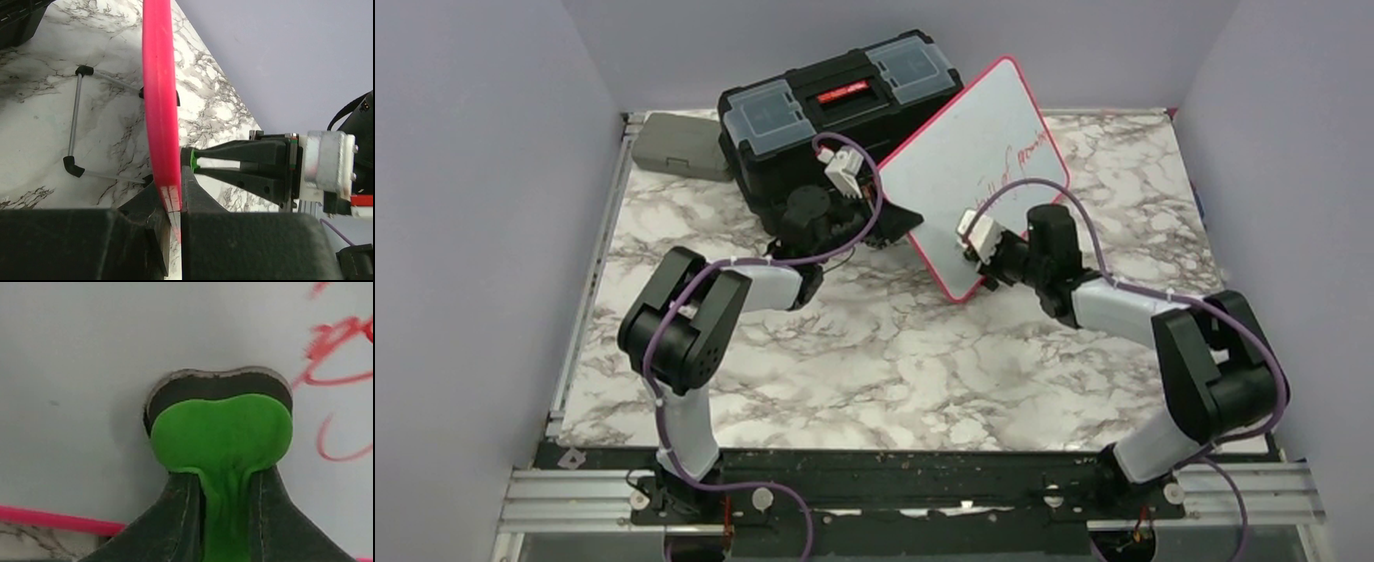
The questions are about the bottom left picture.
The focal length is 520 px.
Question: Which object has the greater depth, the small green eraser near <221, 446> or the spot at pixel <288, 552>? Tell me briefly.
Answer: Probably the small green eraser near <221, 446>.

Question: Camera-to-spot at pixel <278, 491> range? Tell me briefly.
Answer: I'd estimate 12.0 centimeters.

Question: Depth ordering question: the spot at pixel <325, 513> in front of the spot at pixel <278, 288> relative to the camera? Answer yes or no.
Answer: No.

